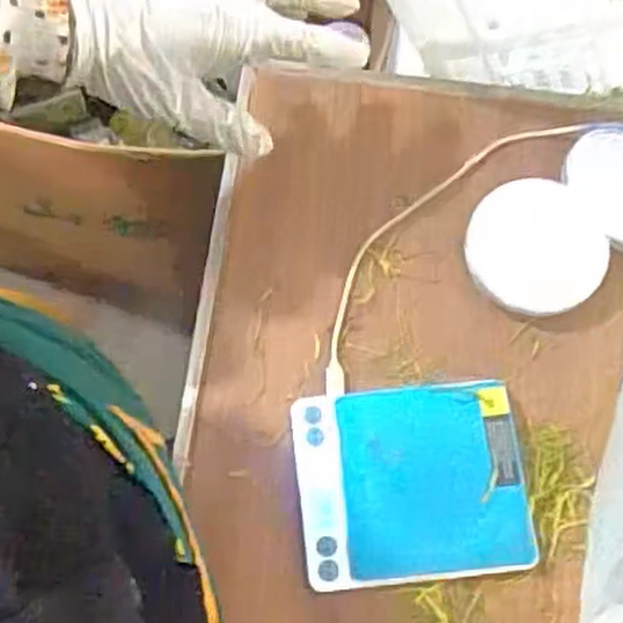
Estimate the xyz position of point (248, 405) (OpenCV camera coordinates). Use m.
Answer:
(-0.038, 0.056, 0.516)

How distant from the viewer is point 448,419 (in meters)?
0.497

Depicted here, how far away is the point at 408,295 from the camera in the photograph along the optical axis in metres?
0.541

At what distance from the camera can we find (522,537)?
18.81 inches

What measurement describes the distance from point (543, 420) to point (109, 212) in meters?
0.625

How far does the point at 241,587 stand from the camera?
18.92 inches

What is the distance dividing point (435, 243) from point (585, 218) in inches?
3.66

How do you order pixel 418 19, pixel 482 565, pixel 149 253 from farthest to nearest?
1. pixel 149 253
2. pixel 418 19
3. pixel 482 565

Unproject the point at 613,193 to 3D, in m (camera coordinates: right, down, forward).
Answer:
(0.189, -0.074, 0.539)

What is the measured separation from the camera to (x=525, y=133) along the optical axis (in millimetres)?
573

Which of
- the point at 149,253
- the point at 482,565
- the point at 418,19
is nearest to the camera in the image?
the point at 482,565

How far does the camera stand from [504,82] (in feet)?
1.935

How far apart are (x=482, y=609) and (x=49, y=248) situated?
0.814 metres

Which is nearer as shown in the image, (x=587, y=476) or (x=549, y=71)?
(x=587, y=476)

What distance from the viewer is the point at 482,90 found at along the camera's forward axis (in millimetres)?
592

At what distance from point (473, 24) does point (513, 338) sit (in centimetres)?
19.9

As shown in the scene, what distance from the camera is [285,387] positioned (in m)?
0.515

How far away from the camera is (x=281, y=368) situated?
0.519 meters

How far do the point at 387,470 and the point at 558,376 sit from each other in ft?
0.399

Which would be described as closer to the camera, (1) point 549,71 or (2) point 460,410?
(2) point 460,410

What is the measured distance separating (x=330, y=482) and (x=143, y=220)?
0.576m

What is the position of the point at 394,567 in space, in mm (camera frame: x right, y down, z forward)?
(45, 139, 479)

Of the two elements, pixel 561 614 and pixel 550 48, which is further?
pixel 550 48
